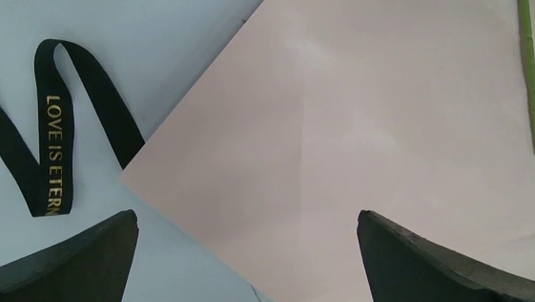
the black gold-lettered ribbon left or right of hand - left
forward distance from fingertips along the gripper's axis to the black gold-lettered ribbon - 9.4 centimetres
